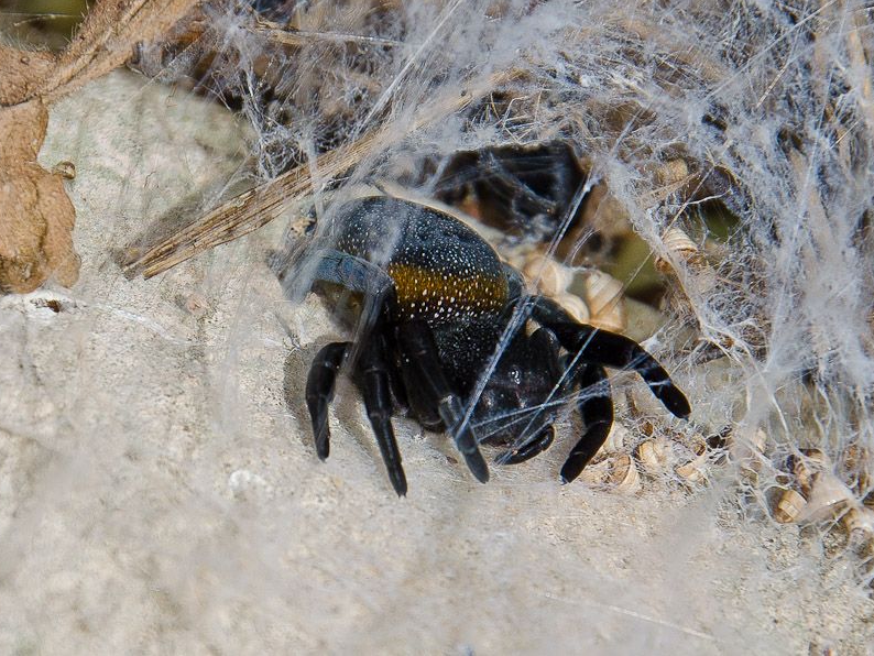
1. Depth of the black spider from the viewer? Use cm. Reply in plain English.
Measured from the camera, the black spider is 4.7 centimetres away.
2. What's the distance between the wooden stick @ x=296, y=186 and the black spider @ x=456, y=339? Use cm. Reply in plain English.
The estimated distance from the black spider @ x=456, y=339 to the wooden stick @ x=296, y=186 is 1.1 centimetres.
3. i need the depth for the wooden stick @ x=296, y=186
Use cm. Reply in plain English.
In camera coordinates, the wooden stick @ x=296, y=186 has a depth of 4.6 centimetres.
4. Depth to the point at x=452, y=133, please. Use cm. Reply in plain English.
Looking through the camera, the point at x=452, y=133 is about 4.9 centimetres away.
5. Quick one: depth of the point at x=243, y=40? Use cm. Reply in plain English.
The point at x=243, y=40 lies at roughly 4.7 centimetres from the camera.
